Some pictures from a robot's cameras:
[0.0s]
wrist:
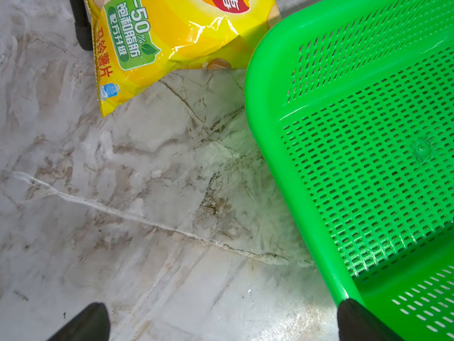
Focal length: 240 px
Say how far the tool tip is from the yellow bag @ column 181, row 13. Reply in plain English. I'd put it at 202 millimetres.
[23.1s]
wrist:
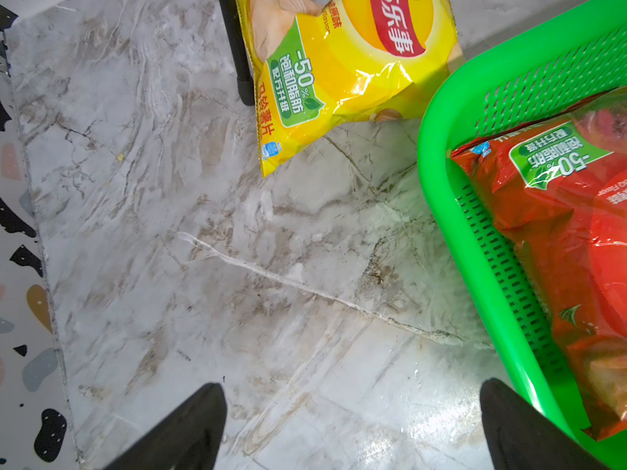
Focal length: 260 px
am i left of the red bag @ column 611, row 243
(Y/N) Y
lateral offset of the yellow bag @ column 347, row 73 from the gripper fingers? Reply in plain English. 3 millimetres to the left to line up with the yellow bag @ column 347, row 73.
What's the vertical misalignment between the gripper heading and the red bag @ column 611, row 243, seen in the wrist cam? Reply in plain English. Target offset 18 millimetres up.
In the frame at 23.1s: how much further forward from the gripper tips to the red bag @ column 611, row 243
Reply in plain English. 78 millimetres forward.
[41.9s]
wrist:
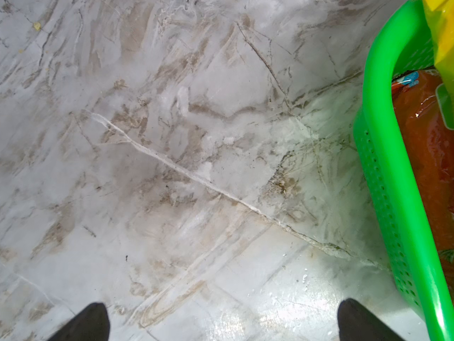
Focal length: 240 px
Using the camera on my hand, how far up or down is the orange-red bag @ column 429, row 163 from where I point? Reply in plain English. 15 millimetres up.
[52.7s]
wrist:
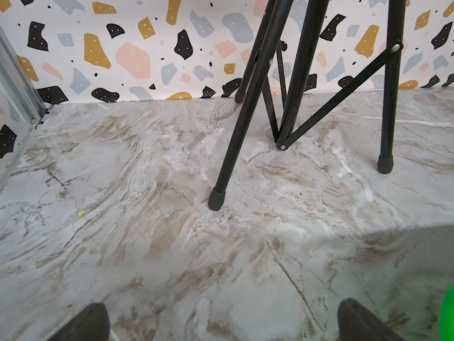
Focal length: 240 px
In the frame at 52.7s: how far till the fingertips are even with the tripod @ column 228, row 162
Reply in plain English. The tripod @ column 228, row 162 is 165 millimetres ahead.
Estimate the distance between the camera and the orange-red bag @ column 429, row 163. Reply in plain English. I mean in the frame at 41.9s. Roughly 183 millimetres.
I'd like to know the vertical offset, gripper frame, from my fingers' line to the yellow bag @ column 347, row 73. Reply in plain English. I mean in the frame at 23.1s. 106 millimetres up in the wrist view.
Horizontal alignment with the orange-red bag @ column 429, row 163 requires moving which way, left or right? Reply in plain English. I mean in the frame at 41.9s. Right!
